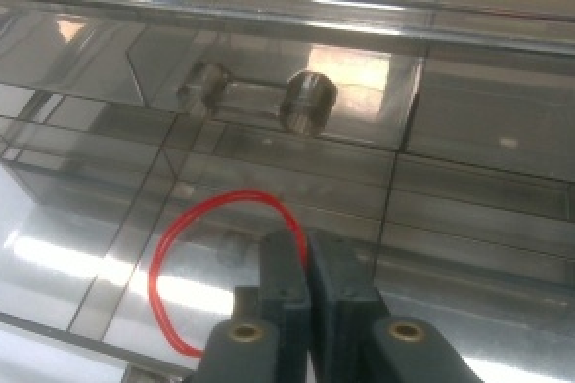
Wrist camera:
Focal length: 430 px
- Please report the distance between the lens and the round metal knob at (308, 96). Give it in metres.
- I'd estimate 0.095 m.
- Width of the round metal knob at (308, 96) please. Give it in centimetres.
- Maybe 1.1 cm.
